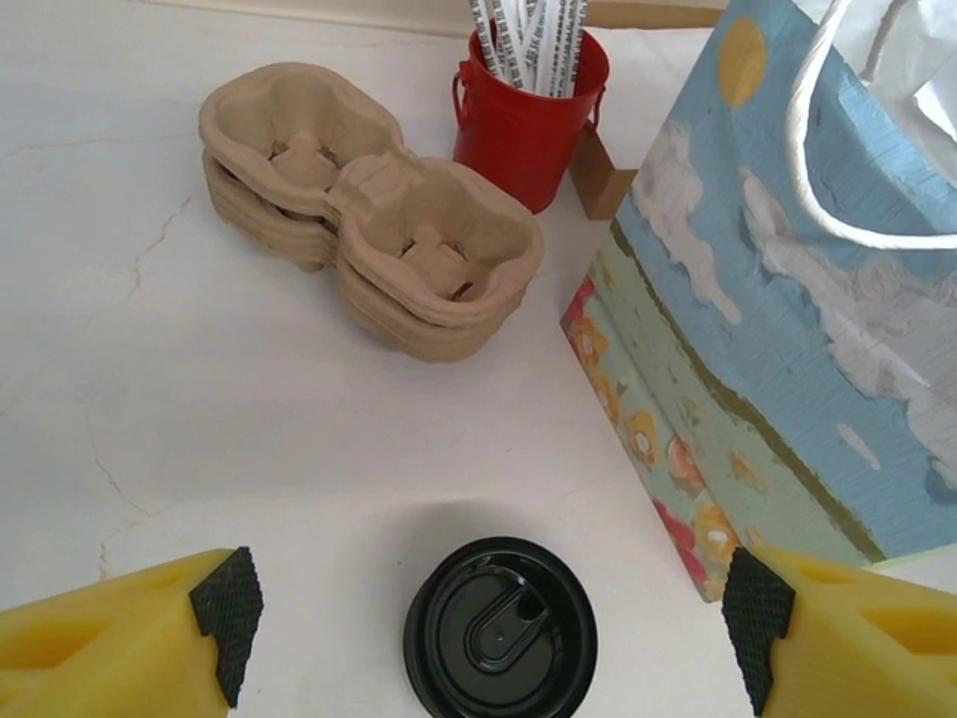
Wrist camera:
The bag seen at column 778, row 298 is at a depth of 9.2 inches.
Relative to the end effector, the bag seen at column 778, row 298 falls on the right.
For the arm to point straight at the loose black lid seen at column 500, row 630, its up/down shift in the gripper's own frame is 6.8 inches down.
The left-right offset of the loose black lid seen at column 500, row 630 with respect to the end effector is 0.3 inches to the right.
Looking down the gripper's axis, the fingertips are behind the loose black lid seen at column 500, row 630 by 5.2 inches.
